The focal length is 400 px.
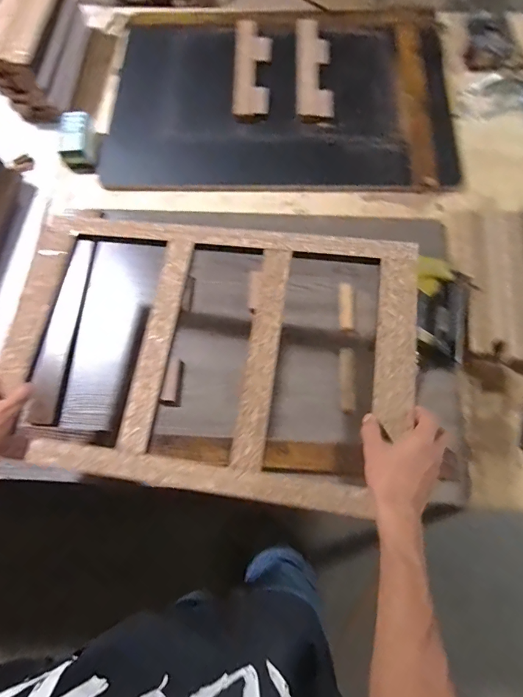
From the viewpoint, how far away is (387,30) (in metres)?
0.99

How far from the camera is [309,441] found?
26.48 inches

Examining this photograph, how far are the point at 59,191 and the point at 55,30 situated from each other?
374 millimetres

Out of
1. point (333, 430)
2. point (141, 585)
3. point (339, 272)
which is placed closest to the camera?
point (333, 430)

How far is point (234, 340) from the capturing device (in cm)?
75.5

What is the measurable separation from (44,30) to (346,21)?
70.7 centimetres

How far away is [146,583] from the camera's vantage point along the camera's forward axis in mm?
842

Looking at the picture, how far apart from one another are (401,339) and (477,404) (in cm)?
29.1

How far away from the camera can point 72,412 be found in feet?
2.34

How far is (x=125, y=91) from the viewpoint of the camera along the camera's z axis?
0.95m

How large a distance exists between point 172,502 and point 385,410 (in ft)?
1.98

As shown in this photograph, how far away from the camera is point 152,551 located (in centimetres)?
86.6

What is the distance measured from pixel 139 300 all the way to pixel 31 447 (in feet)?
1.22

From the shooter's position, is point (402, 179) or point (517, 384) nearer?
point (517, 384)

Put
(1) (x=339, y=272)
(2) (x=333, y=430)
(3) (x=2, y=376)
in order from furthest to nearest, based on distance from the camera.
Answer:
(1) (x=339, y=272), (2) (x=333, y=430), (3) (x=2, y=376)

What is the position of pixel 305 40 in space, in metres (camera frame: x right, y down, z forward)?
(0.107, -0.743, 0.960)

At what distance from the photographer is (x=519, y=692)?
1458 mm

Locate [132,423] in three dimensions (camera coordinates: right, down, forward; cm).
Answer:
(-16.8, 9.8, 51.9)

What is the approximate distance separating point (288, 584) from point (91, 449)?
15.36 inches

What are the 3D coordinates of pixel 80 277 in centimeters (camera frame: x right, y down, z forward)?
(-34.9, -13.7, 76.8)

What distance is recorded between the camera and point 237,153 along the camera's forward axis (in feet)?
3.02

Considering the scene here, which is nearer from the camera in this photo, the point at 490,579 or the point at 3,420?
the point at 3,420

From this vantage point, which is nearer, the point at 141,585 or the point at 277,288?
the point at 277,288
